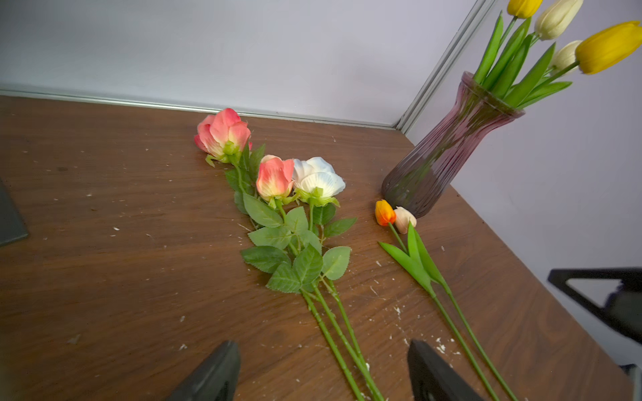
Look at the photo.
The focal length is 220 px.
* **the spot at pixel (520, 176) depth beyond the spot at pixel (477, 283):** 12.1 cm.
* **the spot at pixel (478, 36) depth beyond the spot at pixel (445, 182):** 17.6 cm.
* **the spot at pixel (387, 251) depth beyond the spot at pixel (342, 345):** 11.7 cm.
* **the spot at pixel (137, 252) depth:** 22.7 cm.
* **direct distance the spot at pixel (520, 176)–the spot at pixel (387, 251):** 43.0 cm.
* **the spot at pixel (445, 182) / the spot at pixel (478, 36) distance:** 45.2 cm.
* **the spot at pixel (137, 252) distance from the spot at pixel (477, 283):** 51.8 cm.
